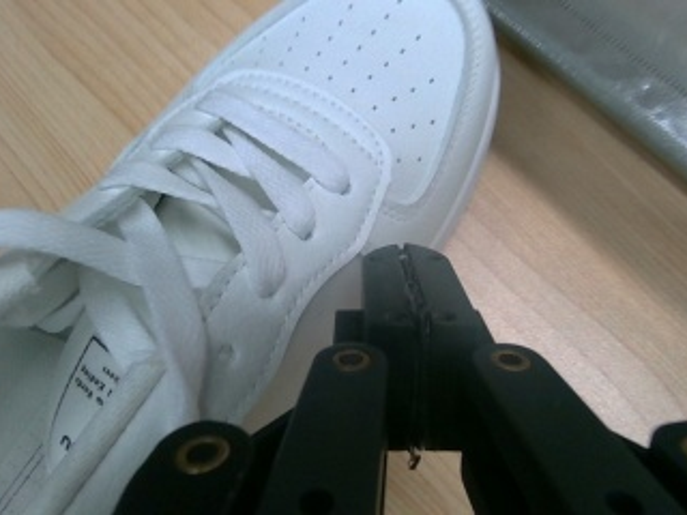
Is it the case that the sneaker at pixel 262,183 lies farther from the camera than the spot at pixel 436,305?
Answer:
yes
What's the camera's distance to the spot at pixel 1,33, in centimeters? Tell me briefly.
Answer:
Depth: 21.9 centimeters.
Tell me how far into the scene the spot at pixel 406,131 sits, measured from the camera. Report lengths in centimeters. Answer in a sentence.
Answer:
It's about 12.6 centimeters away.
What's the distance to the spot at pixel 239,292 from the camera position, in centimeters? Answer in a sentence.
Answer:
Its depth is about 9.2 centimeters.
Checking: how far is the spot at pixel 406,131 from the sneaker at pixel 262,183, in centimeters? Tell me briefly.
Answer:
About 4.4 centimeters apart.
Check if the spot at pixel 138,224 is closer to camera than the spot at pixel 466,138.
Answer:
yes
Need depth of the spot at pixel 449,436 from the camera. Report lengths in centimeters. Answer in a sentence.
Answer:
That's 7.9 centimeters.
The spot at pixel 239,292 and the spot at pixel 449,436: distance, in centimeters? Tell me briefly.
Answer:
4.7 centimeters or so.
